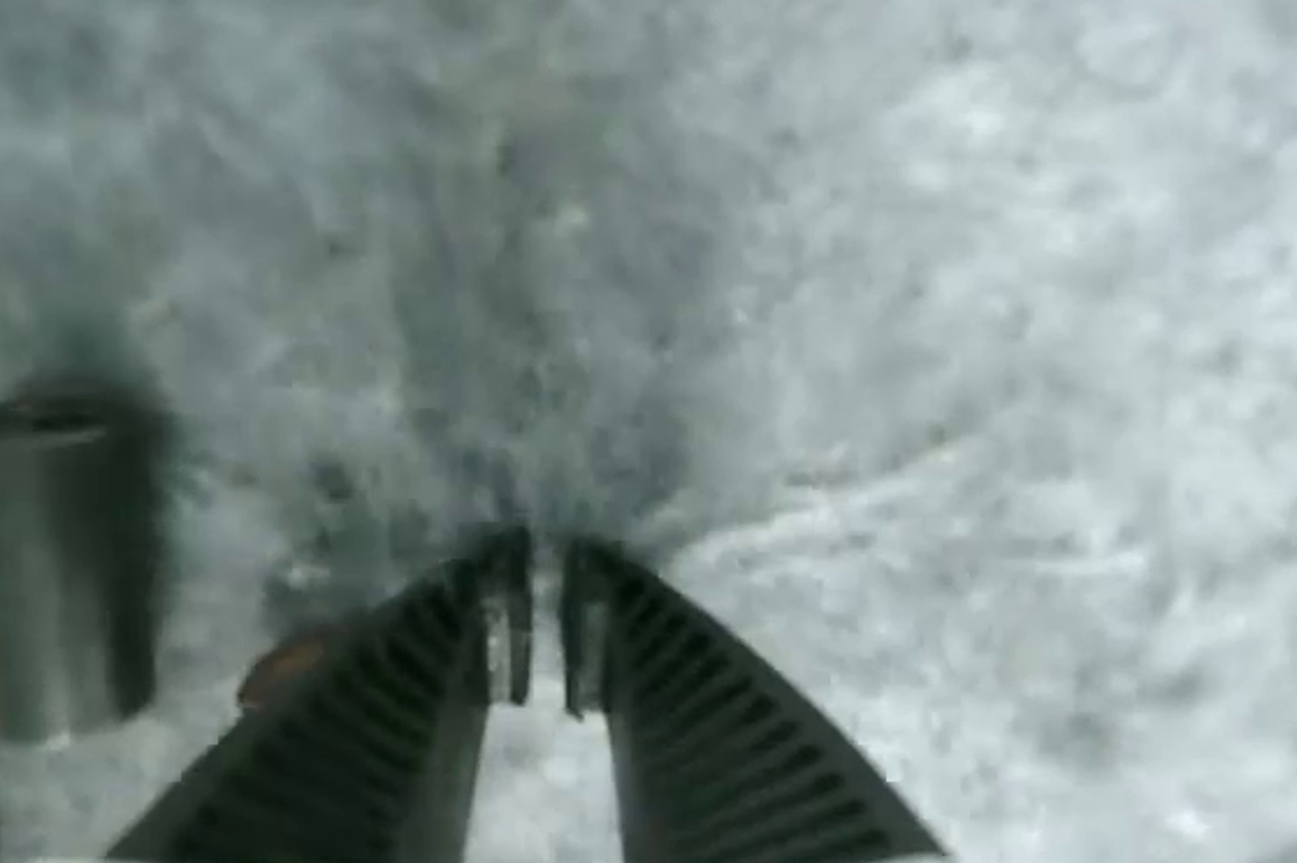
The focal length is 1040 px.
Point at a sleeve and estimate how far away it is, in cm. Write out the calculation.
Pixel: (52, 560)
Edge pixels: (51, 385), (64, 735)
Size in pixels = √((64 − 51)² + (735 − 385)²) = 350 px
True size ≈ 3.8 cm
Distance = focal length × true size / size in pixels = 1040 × 3.8 / 350 = 11.3 cm
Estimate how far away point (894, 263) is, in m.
0.113
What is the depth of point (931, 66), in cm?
10.7
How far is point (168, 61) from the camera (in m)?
0.107
